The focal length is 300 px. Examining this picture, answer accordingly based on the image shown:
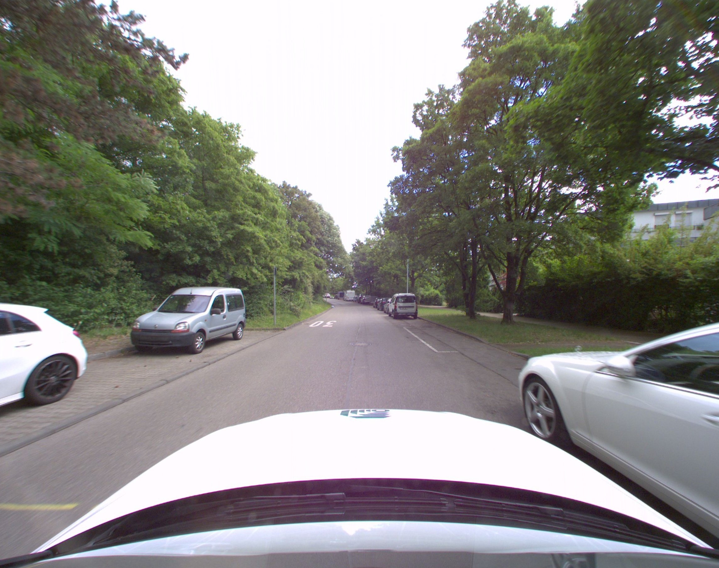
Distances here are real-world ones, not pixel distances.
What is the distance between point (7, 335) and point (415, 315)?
19.5m

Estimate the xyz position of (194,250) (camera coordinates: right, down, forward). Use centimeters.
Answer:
(-725, -146, 1339)

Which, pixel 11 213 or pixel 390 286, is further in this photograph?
pixel 390 286

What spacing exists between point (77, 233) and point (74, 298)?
6.57ft

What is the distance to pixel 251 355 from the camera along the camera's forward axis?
7913 mm

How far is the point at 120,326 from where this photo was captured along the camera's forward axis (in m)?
10.5

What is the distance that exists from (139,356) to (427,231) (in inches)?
590

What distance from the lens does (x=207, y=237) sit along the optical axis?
1348 cm

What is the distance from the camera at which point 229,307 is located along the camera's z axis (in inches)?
389

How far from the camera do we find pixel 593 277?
1379cm

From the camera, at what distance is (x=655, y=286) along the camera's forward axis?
11.3m

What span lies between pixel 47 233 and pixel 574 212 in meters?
20.1

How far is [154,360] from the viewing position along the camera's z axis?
7.13m

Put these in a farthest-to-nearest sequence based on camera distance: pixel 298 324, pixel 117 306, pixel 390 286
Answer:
pixel 390 286
pixel 298 324
pixel 117 306

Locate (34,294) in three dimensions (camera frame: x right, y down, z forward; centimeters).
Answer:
(-848, 29, 790)

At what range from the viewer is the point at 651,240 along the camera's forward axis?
36.8ft

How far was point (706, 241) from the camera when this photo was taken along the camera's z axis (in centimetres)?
1075

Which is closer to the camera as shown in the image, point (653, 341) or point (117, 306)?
point (653, 341)

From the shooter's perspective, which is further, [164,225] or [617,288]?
[617,288]

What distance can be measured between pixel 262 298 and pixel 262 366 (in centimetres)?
1077

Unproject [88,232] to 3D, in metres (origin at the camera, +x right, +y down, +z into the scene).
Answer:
(-8.07, -1.51, 9.11)

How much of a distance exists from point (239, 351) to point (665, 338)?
28.4ft

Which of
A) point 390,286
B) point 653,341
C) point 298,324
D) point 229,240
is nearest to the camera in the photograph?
point 653,341
